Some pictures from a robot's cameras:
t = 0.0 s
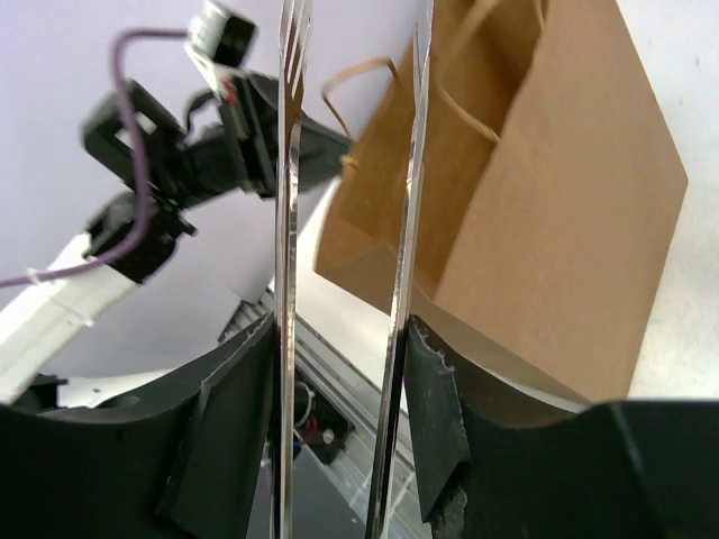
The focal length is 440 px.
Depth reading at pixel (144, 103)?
35.6 centimeters

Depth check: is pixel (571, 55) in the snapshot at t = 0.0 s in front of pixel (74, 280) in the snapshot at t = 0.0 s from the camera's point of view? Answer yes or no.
Yes

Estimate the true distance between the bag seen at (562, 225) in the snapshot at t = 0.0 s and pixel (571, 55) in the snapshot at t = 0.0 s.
10.2 centimeters

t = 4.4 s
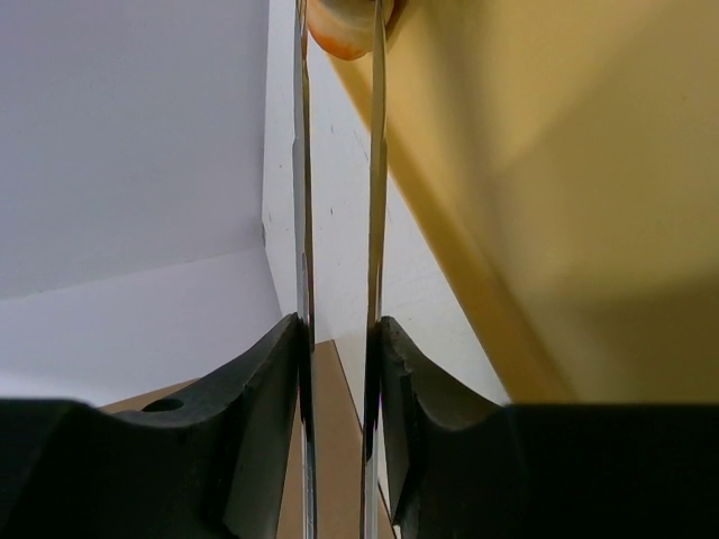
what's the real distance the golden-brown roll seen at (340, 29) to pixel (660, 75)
12.8 centimeters

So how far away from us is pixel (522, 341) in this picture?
14.4 centimeters

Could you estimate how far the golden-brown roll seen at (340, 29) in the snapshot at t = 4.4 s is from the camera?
17.6 centimeters

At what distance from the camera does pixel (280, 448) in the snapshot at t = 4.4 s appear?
10.1 centimeters

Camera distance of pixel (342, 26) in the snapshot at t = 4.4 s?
17.4 centimeters

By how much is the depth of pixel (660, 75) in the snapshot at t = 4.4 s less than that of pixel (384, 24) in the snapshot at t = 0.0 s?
78.7 centimeters

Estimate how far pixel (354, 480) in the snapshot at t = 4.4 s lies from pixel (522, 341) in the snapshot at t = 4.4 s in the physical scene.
33.5 centimeters

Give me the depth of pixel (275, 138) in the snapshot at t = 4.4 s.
54.6 centimeters

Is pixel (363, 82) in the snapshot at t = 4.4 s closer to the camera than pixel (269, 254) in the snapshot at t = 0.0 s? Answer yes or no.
Yes

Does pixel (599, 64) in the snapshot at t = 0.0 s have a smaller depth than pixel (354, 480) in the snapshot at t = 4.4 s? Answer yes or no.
Yes

